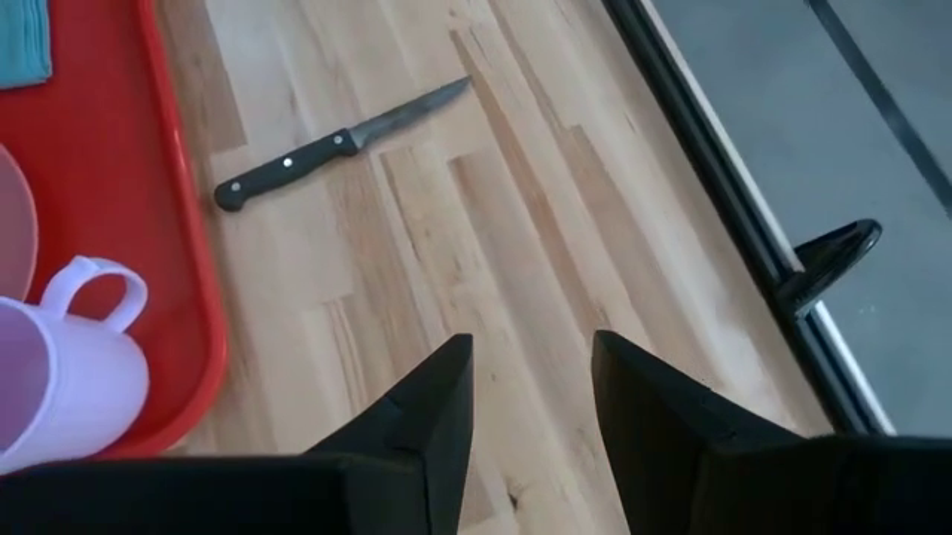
Prompt: In a sideways sweep starting at the far left edge of the camera view, does the gripper line up with the mug after or before its current spot?
Response: before

Prompt: In the camera view, which side of the mug, left or right, faces away from the gripper?
Response: left

